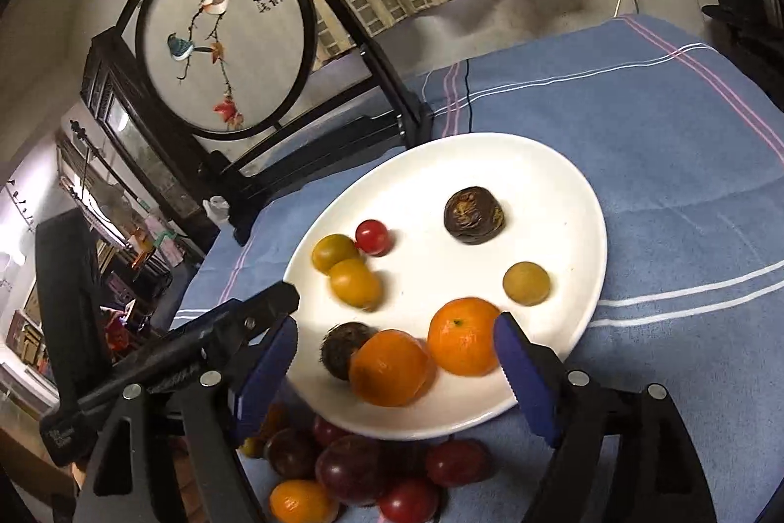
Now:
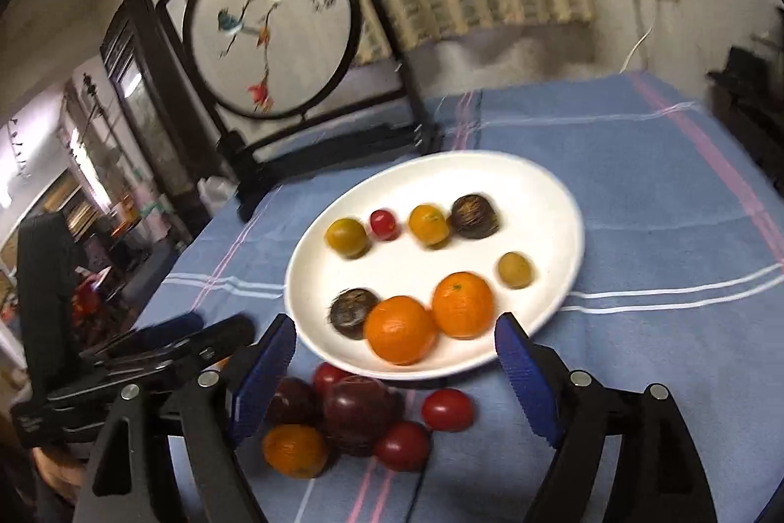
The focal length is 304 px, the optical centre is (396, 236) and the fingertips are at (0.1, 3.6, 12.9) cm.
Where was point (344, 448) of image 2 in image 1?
[350, 504]
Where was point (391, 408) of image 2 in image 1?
[390, 471]
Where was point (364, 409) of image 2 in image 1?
[363, 473]
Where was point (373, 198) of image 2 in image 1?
[360, 206]
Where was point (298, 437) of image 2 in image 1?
[302, 492]
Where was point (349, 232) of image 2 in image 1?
[336, 252]
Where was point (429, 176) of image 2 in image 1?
[416, 172]
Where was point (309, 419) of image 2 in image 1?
[314, 471]
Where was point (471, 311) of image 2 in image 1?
[475, 350]
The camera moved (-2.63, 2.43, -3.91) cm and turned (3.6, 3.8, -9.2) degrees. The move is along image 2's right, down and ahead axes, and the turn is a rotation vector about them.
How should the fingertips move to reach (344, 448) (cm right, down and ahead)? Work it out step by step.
Match in image 1: (350, 504)
Lens distortion: too large to triangulate
Depth: about 15.1 cm
Right of the camera: about -3.1 cm
Down from the camera: about 12.9 cm
From the fingertips = (right, down, depth) - fingertips = (-3.1, 12.9, 15.1) - (0.1, 3.6, 12.9) = (-3.2, 9.3, 2.2) cm
Would the fingertips close on that exact spot? no
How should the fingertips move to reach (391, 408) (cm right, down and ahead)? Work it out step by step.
Match in image 1: (390, 471)
Lens distortion: too large to triangulate
Depth: about 14.7 cm
Right of the camera: about -0.3 cm
Down from the camera: about 9.4 cm
From the fingertips = (right, down, depth) - fingertips = (-0.3, 9.4, 14.7) - (0.1, 3.6, 12.9) = (-0.4, 5.8, 1.8) cm
Would the fingertips close on that exact spot? no
